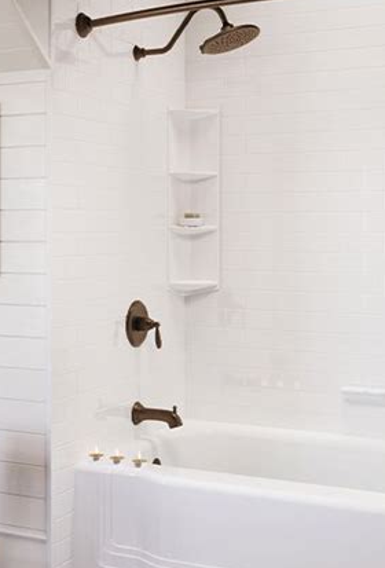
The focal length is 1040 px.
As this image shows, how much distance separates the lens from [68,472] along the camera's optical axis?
11.7 feet

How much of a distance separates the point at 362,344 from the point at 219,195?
0.86 m

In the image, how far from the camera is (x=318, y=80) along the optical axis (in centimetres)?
412

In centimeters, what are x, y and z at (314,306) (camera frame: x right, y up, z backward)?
(48, -9, -414)

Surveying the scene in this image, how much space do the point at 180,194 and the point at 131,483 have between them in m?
1.32

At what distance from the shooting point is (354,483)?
400 centimetres

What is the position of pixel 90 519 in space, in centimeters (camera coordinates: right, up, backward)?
(-36, -82, -357)

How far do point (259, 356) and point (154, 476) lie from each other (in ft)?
3.12

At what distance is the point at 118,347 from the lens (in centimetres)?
386

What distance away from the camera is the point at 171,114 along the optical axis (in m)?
4.21

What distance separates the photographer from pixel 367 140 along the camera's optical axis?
4031mm

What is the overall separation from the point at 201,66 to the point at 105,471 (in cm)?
177

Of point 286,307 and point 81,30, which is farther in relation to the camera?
point 286,307

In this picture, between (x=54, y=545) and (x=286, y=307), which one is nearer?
(x=54, y=545)

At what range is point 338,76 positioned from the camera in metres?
4.08

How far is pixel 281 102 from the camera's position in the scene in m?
4.19

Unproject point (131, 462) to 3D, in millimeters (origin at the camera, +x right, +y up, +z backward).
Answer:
(-216, -632, -3635)

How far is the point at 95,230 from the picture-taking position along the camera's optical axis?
3681mm

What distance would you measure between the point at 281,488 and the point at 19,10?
1723 mm

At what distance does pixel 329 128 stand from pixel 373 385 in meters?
1.02
